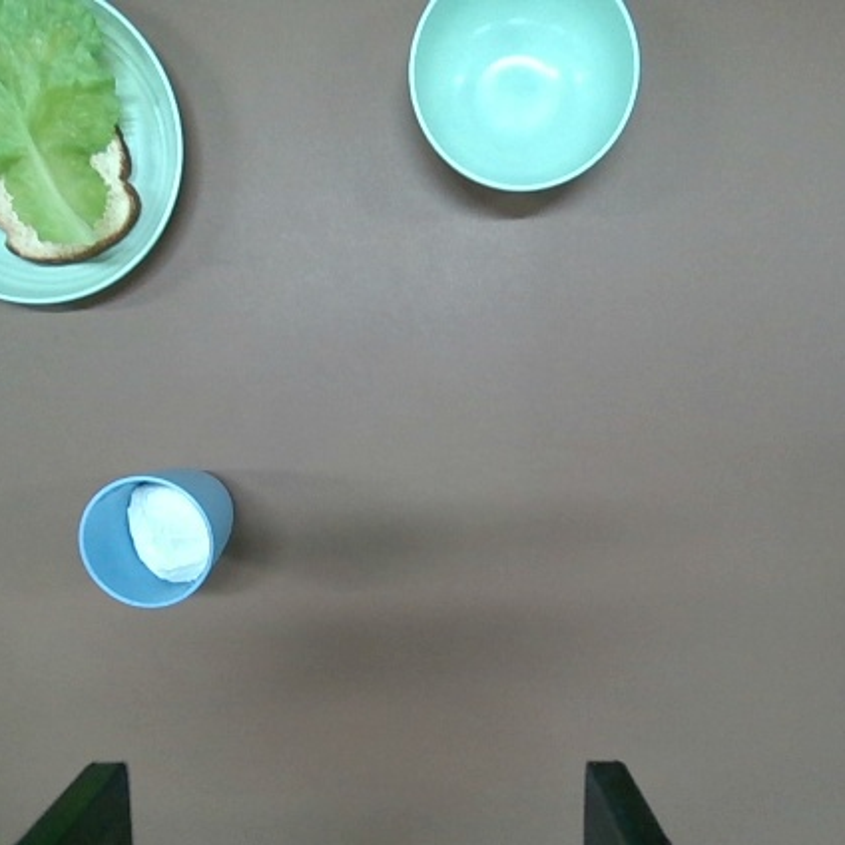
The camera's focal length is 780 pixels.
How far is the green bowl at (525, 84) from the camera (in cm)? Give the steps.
Physical size ≈ 13.2 cm
Edges: (411, 95), (634, 95)
Apparent size = 634 - 411 = 223 px
Distance from the camera = focal length · physical size / apparent size = 780 · 13.2 / 223 = 46.2 cm
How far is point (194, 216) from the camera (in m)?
0.510
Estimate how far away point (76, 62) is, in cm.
46.5
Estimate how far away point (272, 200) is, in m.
0.508
